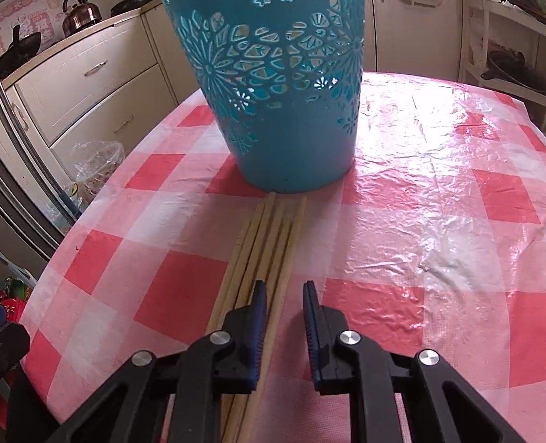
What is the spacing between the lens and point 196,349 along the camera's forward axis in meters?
0.071

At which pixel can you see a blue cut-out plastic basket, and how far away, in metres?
(281,86), 0.119 metres

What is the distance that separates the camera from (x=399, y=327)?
0.107 metres

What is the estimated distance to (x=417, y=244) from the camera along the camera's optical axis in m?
0.136

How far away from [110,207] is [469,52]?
1.190 m

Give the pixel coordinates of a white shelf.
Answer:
[522,19]

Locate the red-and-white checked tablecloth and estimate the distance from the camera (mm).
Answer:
[430,215], 146 mm

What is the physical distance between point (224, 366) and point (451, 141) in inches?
9.92

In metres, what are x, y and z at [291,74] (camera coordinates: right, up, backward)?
(0.008, 0.074, -0.113)

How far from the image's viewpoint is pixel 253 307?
0.098 metres

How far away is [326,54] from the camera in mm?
108

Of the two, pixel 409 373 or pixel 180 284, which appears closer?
pixel 409 373

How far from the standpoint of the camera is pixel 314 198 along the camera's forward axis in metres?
0.178

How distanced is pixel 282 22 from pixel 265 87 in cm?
3.7

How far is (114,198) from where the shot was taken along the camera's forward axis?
0.758ft

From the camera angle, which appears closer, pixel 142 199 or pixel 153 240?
pixel 153 240

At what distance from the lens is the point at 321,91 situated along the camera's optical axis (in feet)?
0.408

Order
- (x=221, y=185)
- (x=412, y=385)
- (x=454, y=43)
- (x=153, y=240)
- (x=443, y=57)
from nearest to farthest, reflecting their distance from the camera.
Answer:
(x=412, y=385) < (x=153, y=240) < (x=221, y=185) < (x=454, y=43) < (x=443, y=57)

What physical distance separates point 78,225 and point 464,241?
0.338 meters

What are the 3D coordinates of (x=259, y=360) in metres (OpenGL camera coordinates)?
(-0.005, -0.047, -0.077)
